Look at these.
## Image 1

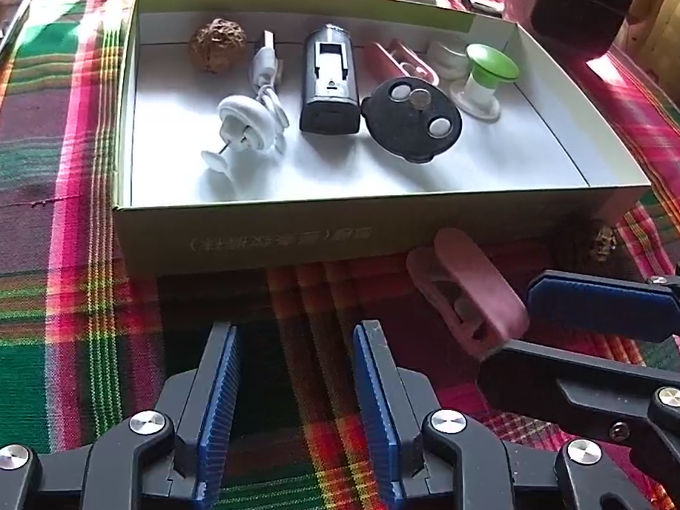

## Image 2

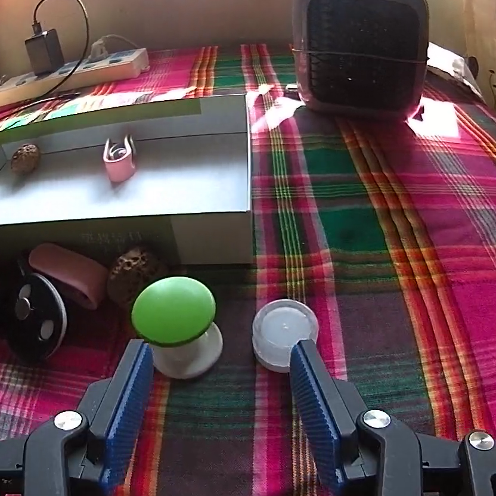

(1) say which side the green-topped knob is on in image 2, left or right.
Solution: left
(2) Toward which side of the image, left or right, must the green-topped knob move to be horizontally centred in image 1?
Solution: left
